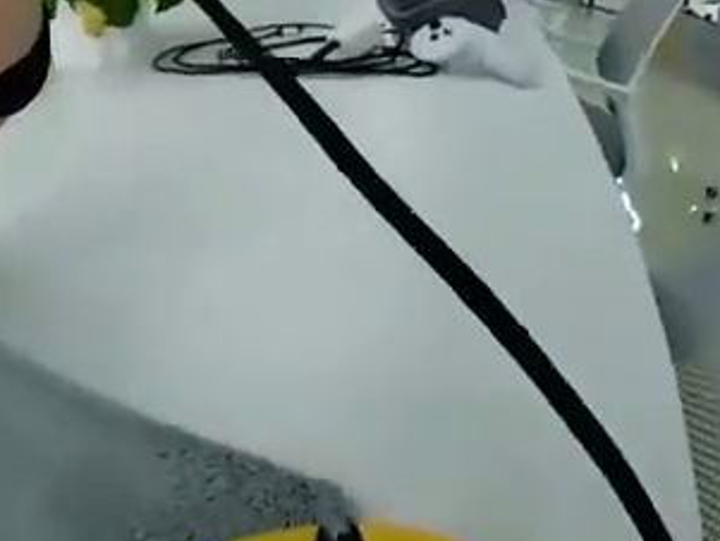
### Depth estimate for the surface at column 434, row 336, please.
~0.184 metres

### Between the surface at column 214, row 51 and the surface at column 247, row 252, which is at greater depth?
The surface at column 214, row 51

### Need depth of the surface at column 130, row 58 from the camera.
~0.553 metres

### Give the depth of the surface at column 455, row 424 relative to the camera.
~0.152 metres

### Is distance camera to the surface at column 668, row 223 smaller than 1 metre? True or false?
False

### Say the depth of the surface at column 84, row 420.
~0.138 metres

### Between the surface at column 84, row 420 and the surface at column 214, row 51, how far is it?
~0.526 metres

